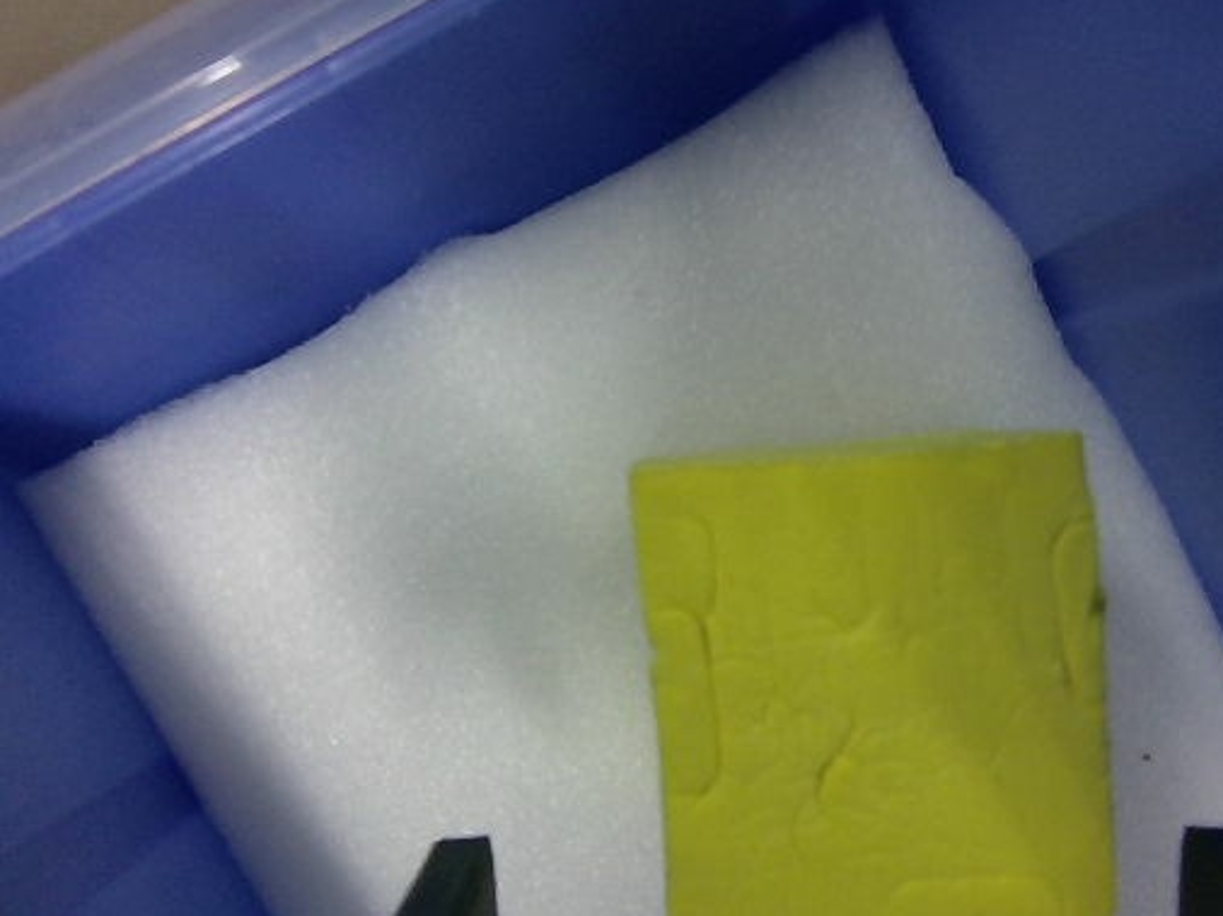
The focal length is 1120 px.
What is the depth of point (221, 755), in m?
0.196
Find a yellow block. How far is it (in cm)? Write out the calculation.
Position in the image: (868, 702)
Endpoints: (658, 714), (1106, 678)
Span in the image = √((1106 - 658)² + (714 - 678)²) = 449 px
True span ≈ 5.6 cm
Distance from the camera = focal length × true span / span in the image = 1120 × 5.6 / 449 = 14.0 cm
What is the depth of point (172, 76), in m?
0.163
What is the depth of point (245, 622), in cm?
19.7
